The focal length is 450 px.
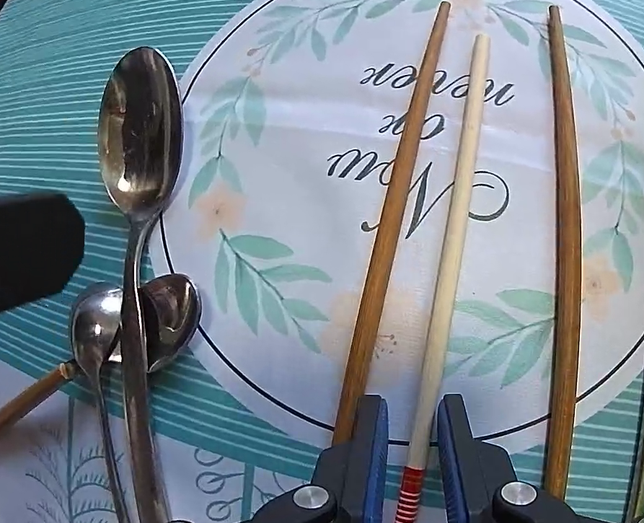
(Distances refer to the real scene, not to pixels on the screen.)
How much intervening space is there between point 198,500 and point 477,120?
0.16 meters

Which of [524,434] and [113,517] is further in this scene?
[113,517]

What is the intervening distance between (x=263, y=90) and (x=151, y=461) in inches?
5.38

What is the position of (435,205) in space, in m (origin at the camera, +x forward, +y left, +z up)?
(0.135, -0.035, 0.018)

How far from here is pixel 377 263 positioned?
0.13 m

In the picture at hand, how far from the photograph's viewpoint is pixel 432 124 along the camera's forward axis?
14.1cm

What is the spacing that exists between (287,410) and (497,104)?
0.12m

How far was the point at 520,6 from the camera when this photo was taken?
0.474ft

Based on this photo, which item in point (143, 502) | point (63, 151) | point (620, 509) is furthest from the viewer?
point (63, 151)

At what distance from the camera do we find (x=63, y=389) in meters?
0.15

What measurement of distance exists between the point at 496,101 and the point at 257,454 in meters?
0.14

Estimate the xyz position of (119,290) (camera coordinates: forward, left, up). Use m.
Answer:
(0.147, 0.073, -0.009)

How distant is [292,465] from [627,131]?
0.533ft

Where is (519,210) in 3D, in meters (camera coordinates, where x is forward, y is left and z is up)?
(0.129, -0.061, 0.017)

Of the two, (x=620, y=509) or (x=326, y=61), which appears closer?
(x=620, y=509)

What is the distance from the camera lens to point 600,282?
0.12 metres

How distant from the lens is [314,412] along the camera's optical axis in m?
0.13

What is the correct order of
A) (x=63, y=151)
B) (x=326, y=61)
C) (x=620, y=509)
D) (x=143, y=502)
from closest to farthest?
(x=620, y=509), (x=143, y=502), (x=326, y=61), (x=63, y=151)

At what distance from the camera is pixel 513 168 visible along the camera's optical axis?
0.13m

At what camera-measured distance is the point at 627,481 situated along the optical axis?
4.07 inches

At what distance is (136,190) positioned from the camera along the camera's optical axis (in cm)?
14.6

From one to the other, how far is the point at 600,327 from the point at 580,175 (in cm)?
5.1

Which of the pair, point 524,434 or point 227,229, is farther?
point 227,229
